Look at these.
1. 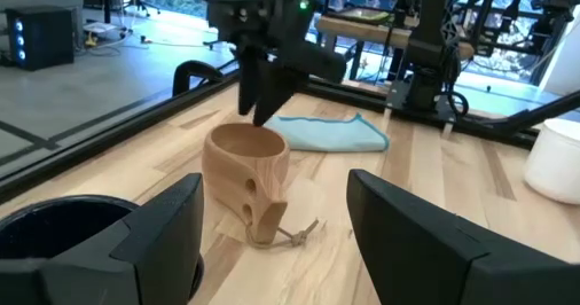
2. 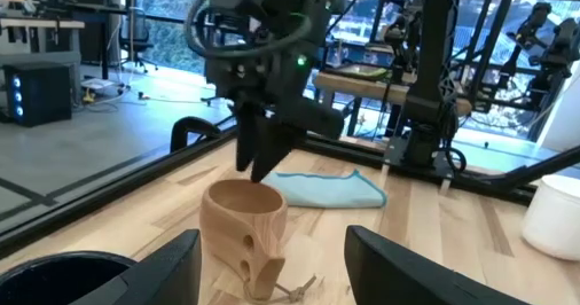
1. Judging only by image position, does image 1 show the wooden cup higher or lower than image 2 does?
Higher.
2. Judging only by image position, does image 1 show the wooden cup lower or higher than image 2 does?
Higher.
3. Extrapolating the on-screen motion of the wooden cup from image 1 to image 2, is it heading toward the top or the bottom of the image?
The bottom.
